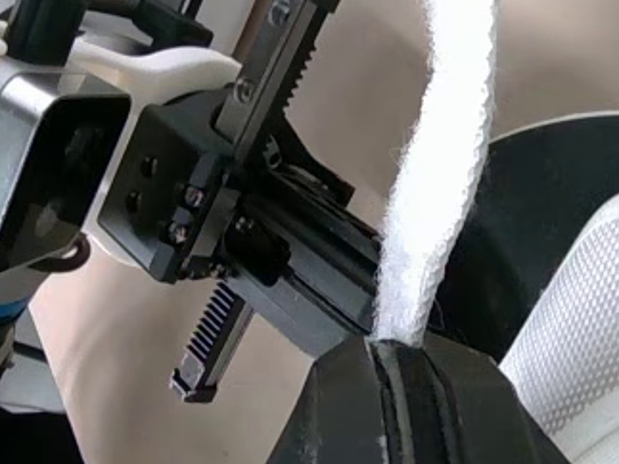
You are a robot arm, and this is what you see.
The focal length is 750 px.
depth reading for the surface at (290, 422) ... 7 cm
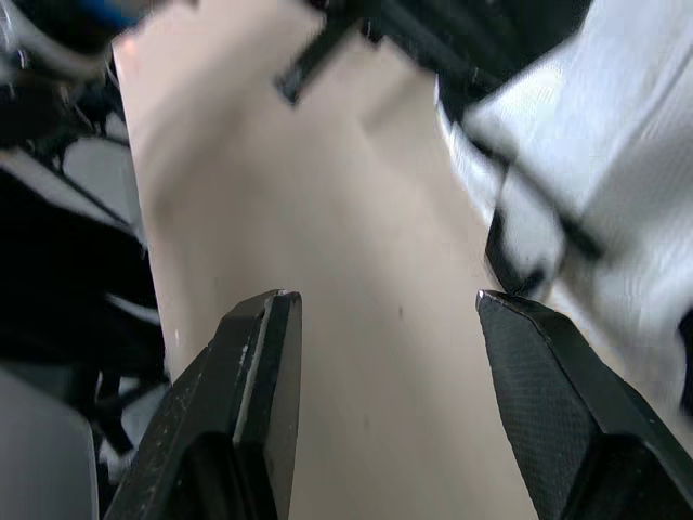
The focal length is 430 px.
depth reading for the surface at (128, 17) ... 22 cm
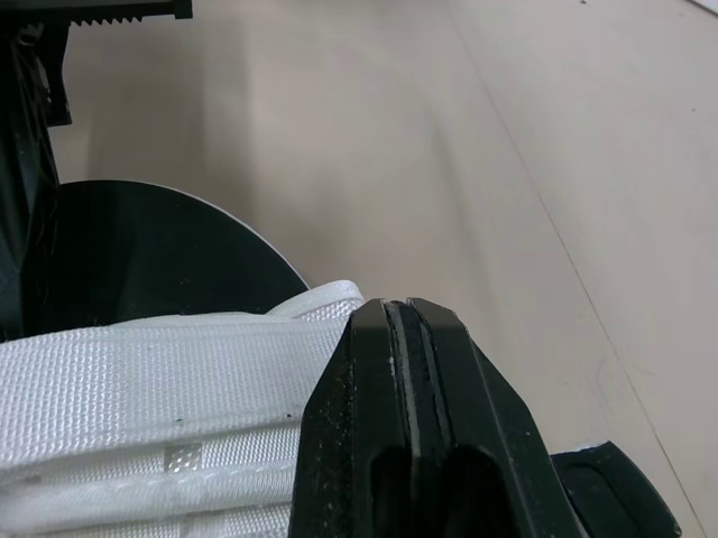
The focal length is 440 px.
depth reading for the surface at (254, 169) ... 18 cm
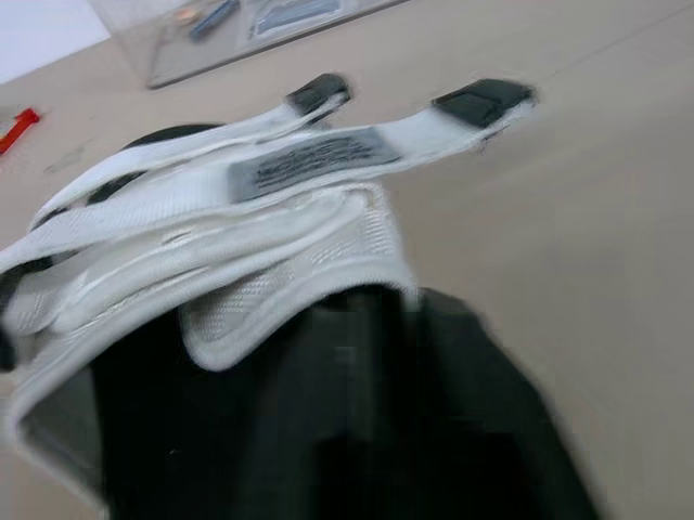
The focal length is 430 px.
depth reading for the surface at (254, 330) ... 9 cm
